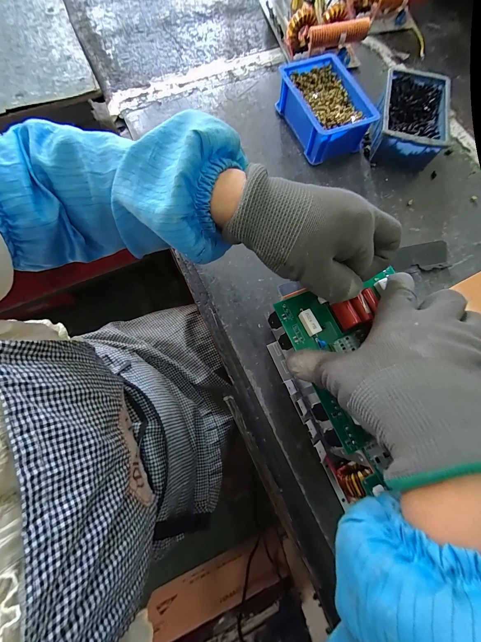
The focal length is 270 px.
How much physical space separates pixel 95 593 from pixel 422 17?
1.012 m

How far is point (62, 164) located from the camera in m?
0.203

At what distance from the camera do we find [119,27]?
47.3 centimetres

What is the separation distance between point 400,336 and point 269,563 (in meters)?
0.876

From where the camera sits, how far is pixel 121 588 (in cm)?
19.4

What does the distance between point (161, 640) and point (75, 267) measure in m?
1.010

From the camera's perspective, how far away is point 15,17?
0.472 meters

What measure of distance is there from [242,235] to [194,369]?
338mm

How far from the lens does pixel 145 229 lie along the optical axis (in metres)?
0.228

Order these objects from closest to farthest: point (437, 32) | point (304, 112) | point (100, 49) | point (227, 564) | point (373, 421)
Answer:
point (373, 421), point (304, 112), point (100, 49), point (437, 32), point (227, 564)

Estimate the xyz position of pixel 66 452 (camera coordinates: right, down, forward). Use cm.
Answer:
(-11.9, 9.0, 18.2)

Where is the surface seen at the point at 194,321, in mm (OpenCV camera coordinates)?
(-86, 0, 501)

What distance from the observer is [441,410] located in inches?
4.98

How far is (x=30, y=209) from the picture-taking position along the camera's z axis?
197mm

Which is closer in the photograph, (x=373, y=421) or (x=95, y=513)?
(x=373, y=421)

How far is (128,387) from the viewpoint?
1.165 feet

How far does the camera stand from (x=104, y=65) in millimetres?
451

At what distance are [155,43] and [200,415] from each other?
66.7 cm

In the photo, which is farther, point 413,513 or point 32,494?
point 32,494

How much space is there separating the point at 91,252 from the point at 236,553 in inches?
39.99

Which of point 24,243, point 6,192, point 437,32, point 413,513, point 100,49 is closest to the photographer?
point 413,513

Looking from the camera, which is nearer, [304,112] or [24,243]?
[24,243]

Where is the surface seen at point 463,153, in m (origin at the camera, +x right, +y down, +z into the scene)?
(0.375, -0.281, 0.448)
